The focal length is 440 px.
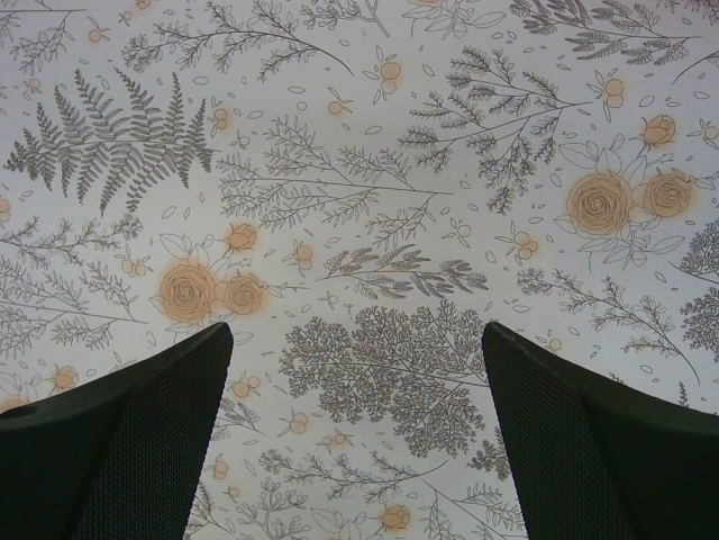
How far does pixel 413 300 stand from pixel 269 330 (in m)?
0.101

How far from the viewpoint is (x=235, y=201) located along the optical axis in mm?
300

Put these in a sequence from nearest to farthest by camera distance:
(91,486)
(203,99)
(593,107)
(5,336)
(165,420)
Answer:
(91,486) → (165,420) → (593,107) → (203,99) → (5,336)

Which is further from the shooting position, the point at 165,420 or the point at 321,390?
the point at 321,390

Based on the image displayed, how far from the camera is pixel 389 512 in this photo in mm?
305

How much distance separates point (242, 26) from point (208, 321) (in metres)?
0.200

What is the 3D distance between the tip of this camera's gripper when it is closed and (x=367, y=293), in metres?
0.147

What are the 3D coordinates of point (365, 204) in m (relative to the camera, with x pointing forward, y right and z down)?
(0.291, 0.004, -0.047)

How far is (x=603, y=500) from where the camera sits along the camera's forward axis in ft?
0.248

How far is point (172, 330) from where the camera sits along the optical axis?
0.312 m

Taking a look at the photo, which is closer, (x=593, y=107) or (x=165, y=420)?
(x=165, y=420)

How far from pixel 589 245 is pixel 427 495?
0.198m

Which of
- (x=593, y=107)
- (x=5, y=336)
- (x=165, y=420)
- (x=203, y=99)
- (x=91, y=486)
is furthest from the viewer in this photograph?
(x=5, y=336)

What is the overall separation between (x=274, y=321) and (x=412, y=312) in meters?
0.094

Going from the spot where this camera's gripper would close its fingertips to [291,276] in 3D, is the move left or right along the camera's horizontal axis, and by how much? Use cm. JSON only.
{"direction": "left", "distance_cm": 4.5}

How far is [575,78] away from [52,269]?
380 mm

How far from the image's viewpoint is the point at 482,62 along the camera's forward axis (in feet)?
0.909

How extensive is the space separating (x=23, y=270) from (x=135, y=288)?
8.9 centimetres

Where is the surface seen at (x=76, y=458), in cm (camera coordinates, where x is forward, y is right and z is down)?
(6.9, -4.5, 2.9)

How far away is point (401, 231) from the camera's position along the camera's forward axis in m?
0.290

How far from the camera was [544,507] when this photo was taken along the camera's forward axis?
0.100m

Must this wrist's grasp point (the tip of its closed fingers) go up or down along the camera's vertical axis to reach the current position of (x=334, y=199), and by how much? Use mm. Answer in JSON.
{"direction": "up", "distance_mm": 69}

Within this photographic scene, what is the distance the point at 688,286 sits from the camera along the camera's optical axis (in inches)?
10.77

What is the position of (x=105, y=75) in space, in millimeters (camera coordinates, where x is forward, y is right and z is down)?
(304, -177, -138)

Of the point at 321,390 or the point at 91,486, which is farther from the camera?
the point at 321,390

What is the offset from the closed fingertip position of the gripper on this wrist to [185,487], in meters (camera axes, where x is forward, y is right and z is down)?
(-0.039, -0.043, 0.035)

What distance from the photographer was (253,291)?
11.95 inches
